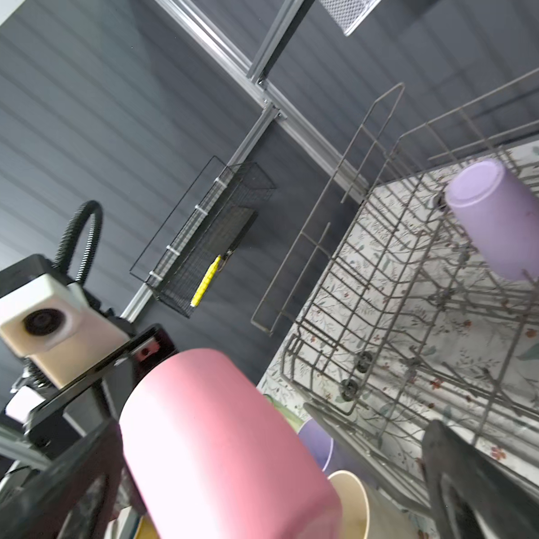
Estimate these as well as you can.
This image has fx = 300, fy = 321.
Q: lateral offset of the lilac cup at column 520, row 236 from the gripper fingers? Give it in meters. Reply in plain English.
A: The left-right offset of the lilac cup at column 520, row 236 with respect to the end effector is 0.272m right.
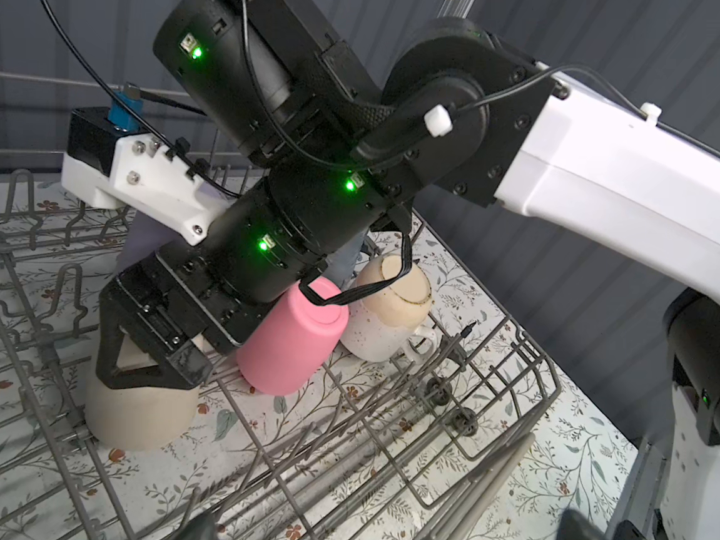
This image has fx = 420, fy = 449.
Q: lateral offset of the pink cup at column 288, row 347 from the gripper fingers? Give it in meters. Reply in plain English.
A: The left-right offset of the pink cup at column 288, row 347 with respect to the end effector is 0.081m left.
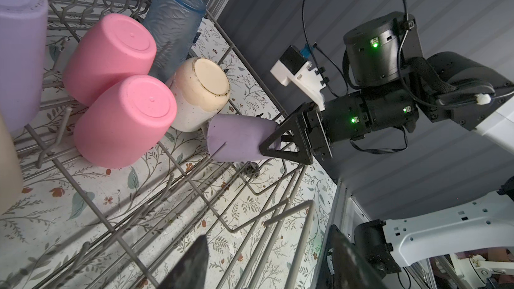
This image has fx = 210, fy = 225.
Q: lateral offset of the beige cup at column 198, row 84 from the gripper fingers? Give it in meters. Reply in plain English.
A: The left-right offset of the beige cup at column 198, row 84 with respect to the end effector is 0.099m left.
